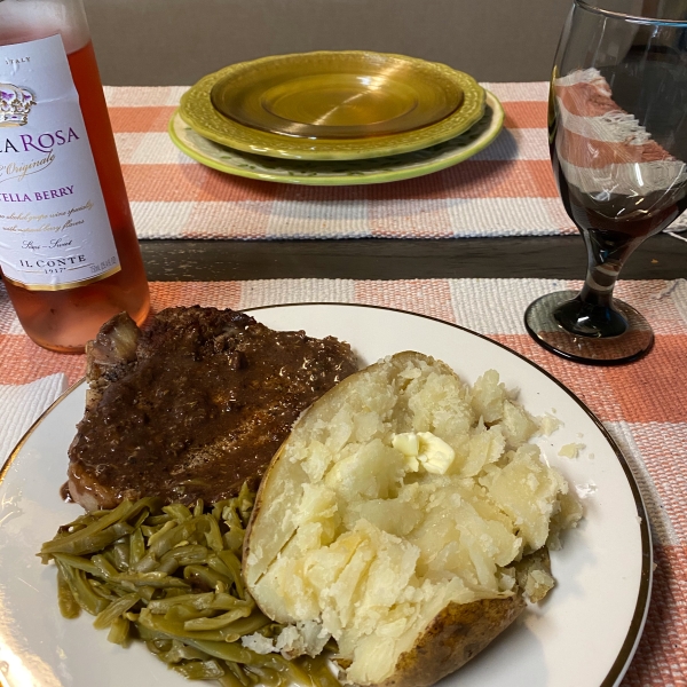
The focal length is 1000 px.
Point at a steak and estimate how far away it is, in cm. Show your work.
Position in the image: (194, 405)
Edge pixels: (70, 456), (347, 344)
Apparent span = √((347 - 70)² + (456 - 344)²) = 299 px
Actual span ≈ 14.2 cm
Distance = focal length · actual span / apparent span = 1000 · 14.2 / 299 = 47.5 cm
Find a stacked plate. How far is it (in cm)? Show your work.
Position in the image: (334, 117)
Edge pixels: (170, 124), (502, 115)
Apparent span = √((502 - 170)² + (124 - 115)²) = 332 px
Actual span ≈ 23.1 cm
Distance = focal length · actual span / apparent span = 1000 · 23.1 / 332 = 69.6 cm
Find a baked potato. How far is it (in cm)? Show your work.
Position in the image: (403, 523)
Edge pixels: (295, 654), (508, 393)
Apparent span = √((508 - 295)² + (654 - 393)²) = 337 px
Actual span ≈ 13.9 cm
Distance = focal length · actual span / apparent span = 1000 · 13.9 / 337 = 41.2 cm
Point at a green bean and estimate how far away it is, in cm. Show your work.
Position in the image: (96, 530)
Edge pixels: (41, 552), (155, 499)
Apparent span = √((155 - 41)² + (552 - 499)²) = 126 px
Actual span ≈ 5.4 cm
Distance = focal length · actual span / apparent span = 1000 · 5.4 / 126 = 42.9 cm
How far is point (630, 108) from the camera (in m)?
0.514
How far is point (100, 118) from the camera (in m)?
0.512
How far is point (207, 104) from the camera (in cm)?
70.8
